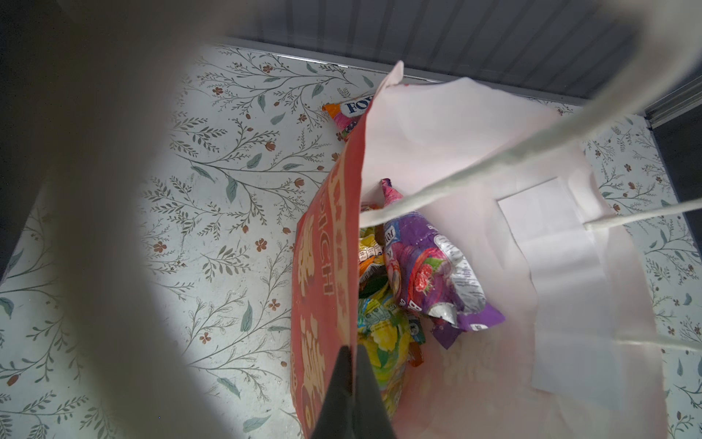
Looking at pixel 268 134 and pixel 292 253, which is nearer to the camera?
pixel 292 253

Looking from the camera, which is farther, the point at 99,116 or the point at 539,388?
the point at 99,116

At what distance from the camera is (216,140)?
0.38 meters

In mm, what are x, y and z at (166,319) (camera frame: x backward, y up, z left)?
(-303, -116, 227)

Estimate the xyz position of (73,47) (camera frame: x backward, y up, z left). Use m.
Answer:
(-0.388, 0.254, 0.437)

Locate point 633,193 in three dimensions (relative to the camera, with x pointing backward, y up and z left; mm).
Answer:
(-496, 49, -571)

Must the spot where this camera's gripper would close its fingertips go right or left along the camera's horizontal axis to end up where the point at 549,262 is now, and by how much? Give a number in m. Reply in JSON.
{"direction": "right", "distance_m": 0.167}

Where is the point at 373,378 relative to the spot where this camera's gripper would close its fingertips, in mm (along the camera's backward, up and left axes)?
(18, 4, -7)

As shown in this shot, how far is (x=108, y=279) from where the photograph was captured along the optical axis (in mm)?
305

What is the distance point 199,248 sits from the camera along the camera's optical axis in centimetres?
33.2

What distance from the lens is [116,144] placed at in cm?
35.3

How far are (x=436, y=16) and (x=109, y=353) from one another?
65.7 centimetres

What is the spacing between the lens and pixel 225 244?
0.34 m

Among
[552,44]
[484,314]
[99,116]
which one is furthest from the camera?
[552,44]

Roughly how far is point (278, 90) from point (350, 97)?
4.93 inches

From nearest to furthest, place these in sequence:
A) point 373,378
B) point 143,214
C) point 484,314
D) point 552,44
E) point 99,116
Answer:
point 373,378 → point 484,314 → point 143,214 → point 99,116 → point 552,44

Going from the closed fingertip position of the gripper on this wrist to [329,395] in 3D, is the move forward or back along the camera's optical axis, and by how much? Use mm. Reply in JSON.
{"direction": "back", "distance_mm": 25}

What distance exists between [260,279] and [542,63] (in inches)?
25.95

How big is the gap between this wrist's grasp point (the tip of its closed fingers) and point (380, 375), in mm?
115

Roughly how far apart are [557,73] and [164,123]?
75.5 centimetres

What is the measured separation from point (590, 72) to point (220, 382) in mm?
846

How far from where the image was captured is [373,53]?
0.49 metres

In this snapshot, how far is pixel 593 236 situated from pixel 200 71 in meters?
0.55

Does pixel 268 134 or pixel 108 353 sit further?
pixel 268 134

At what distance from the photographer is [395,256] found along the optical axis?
0.700ft

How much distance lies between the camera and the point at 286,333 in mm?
321

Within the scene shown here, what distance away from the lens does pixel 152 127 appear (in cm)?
36.9
